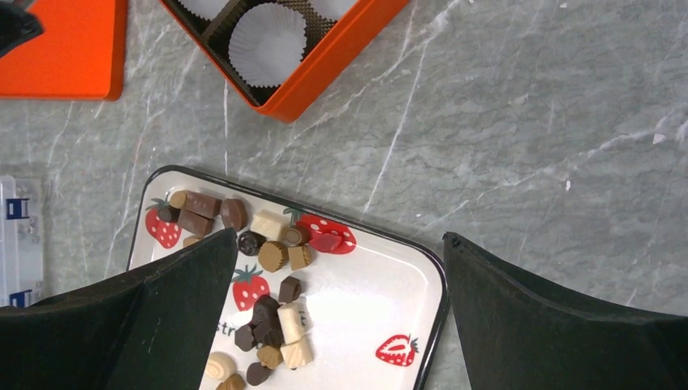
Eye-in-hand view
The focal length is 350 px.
The strawberry-print tray seen at (373,301) doesn't move. Which way, right or left, does the chocolate seen at (249,243) need to travel in the image to reach it?
Answer: right
Which vertical direction in the frame gets the orange box seen at (345,41) over to the strawberry-print tray seen at (373,301)?
Answer: down
Picture-wise, does getting the orange box seen at (345,41) to the chocolate seen at (249,243) require moving it down or up?
Answer: down
